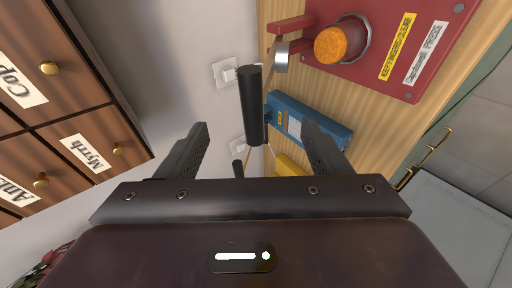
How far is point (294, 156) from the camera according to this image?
73.0 cm

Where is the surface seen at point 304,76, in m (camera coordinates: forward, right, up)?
(0.504, 0.131, 0.183)

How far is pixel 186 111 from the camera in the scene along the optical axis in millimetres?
585

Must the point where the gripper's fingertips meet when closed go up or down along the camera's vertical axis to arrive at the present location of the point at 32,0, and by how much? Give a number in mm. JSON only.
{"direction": "up", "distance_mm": 141}

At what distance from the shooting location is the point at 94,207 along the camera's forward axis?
1.897 feet

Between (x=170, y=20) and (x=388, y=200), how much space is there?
1.778ft

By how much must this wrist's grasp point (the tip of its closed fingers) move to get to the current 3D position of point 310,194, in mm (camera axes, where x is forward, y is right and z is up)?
(-95, 22, -31)

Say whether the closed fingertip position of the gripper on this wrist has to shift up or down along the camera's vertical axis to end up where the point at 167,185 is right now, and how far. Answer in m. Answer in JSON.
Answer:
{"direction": "down", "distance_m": 0.030}

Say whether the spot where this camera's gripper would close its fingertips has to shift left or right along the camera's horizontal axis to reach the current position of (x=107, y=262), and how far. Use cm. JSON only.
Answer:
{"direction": "left", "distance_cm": 3.9}

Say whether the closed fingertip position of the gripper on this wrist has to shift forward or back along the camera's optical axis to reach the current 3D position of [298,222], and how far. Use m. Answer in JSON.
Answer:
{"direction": "back", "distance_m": 0.104}

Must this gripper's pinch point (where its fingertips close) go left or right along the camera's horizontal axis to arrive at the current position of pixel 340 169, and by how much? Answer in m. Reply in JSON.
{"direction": "right", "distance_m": 0.046}

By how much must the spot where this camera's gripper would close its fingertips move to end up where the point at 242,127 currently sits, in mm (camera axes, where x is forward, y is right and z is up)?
(611, -55, 56)

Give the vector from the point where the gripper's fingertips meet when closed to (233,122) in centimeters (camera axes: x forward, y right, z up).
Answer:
(56.6, -8.7, 7.2)

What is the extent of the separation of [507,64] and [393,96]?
91.4cm

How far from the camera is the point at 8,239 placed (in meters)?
0.485

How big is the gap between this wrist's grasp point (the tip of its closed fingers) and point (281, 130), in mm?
473

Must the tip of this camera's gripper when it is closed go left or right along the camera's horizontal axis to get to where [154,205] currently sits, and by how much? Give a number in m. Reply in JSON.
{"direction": "left", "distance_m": 0.036}

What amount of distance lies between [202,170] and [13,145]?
0.542 metres

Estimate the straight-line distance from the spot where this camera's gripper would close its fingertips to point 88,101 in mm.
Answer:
274

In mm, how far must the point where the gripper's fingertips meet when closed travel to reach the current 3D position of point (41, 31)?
277
